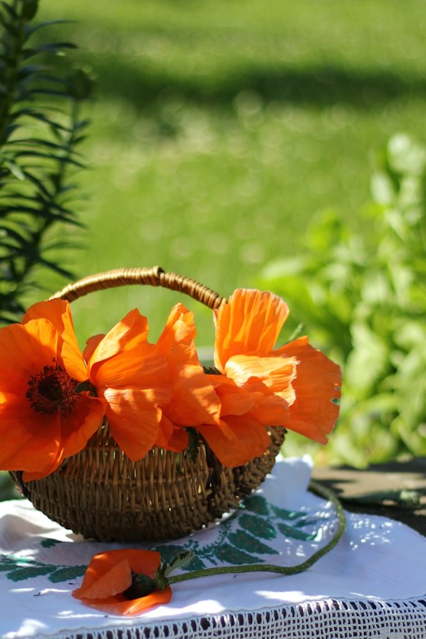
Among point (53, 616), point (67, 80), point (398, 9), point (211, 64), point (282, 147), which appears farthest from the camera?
point (398, 9)

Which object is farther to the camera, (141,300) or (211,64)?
(211,64)

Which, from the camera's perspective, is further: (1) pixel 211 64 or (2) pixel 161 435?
(1) pixel 211 64

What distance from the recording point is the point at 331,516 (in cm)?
245

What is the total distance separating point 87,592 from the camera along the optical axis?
1.99 m

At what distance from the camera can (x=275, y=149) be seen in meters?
9.41

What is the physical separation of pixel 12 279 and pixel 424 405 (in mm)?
1795

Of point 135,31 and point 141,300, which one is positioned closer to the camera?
point 141,300

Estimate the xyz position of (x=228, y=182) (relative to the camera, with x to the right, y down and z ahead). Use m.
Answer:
(0.10, -0.88, 8.58)

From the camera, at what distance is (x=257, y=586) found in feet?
6.85

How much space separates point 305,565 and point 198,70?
10398 millimetres

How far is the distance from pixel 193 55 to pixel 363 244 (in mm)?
7807

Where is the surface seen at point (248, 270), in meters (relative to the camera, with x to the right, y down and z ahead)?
(0.18, -0.24, 6.65)

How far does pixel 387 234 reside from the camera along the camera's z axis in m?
4.86

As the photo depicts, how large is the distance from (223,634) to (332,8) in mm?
14617

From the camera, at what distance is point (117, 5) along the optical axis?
14.9 m

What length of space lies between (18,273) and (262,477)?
2.92ft

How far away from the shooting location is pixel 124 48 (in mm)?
12960

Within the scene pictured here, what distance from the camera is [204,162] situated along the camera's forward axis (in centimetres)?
917

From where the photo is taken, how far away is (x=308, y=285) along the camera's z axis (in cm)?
489

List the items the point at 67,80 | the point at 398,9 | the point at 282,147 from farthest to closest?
the point at 398,9, the point at 282,147, the point at 67,80

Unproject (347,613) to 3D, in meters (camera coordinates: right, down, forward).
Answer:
(0.21, 0.46, 2.04)

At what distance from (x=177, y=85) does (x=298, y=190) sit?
12.5 ft
